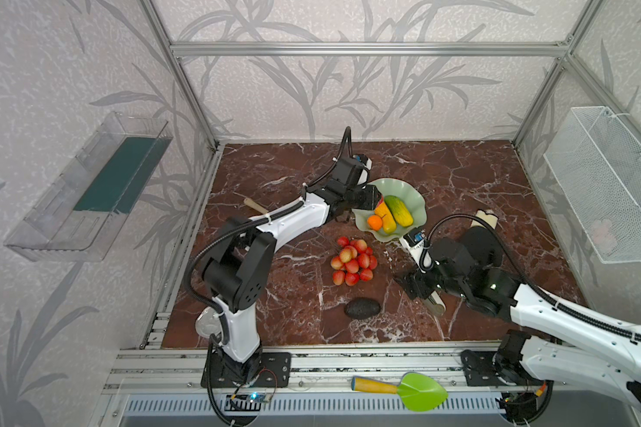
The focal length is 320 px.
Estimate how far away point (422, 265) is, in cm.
69.1
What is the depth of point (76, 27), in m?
0.660
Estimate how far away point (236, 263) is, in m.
0.511
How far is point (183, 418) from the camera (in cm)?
70.9
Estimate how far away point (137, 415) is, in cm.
70.6
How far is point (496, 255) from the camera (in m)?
0.936
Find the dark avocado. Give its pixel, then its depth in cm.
(358, 308), 80.1 cm
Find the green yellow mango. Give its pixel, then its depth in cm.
(402, 216), 97.8 cm
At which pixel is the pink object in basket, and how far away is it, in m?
(603, 235), 0.748 m
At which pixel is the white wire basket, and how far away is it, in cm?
(616, 217), 79.3 cm
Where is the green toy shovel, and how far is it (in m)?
(418, 392), 0.725 m
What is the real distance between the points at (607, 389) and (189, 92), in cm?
124.8
